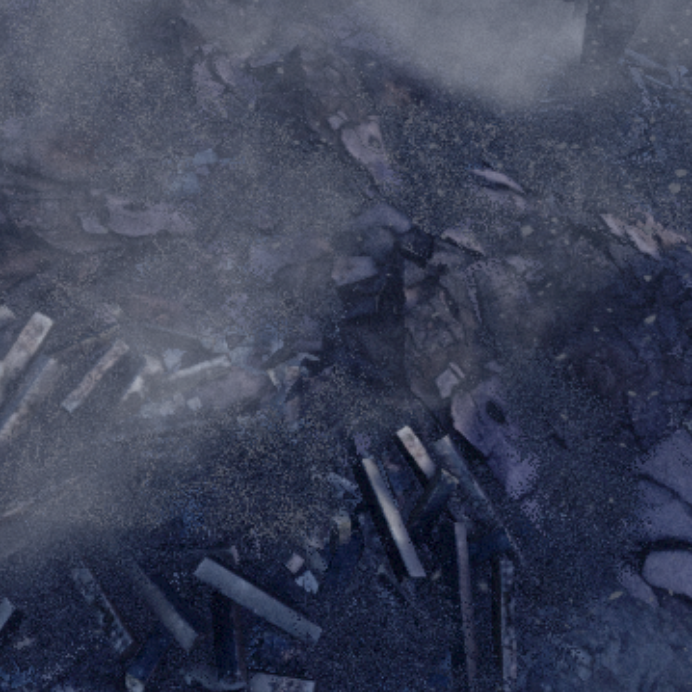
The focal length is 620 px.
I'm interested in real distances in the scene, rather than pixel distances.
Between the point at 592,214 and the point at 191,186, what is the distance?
18.6 ft

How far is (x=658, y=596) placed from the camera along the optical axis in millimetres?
6391

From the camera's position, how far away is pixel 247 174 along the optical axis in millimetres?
8215

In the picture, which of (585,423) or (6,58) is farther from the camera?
(6,58)

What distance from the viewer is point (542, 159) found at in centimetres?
927

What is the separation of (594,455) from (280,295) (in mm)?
3930

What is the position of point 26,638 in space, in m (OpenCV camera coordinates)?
(-2.63, 2.37, 5.25)

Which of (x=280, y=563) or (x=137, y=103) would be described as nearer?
(x=280, y=563)

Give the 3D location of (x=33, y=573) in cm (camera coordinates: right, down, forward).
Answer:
(-274, 196, 555)

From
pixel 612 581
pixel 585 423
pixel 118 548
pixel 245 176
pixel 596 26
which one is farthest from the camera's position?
pixel 596 26

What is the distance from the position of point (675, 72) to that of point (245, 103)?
806cm

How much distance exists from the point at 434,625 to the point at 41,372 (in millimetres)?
4423

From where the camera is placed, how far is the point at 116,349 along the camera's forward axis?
6.49 metres

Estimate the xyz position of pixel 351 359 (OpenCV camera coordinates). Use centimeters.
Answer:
(6, 11, 695)

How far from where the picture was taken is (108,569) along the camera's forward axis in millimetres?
5715

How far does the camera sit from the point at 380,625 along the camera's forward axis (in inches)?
228

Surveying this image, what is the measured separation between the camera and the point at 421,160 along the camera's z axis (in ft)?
28.5

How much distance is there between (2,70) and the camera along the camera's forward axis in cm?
839

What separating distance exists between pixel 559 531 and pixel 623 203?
5265mm

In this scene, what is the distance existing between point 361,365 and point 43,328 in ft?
11.1

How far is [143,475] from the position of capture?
20.4 ft

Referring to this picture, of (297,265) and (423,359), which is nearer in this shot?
(423,359)

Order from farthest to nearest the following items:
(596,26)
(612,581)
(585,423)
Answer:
(596,26) > (585,423) > (612,581)
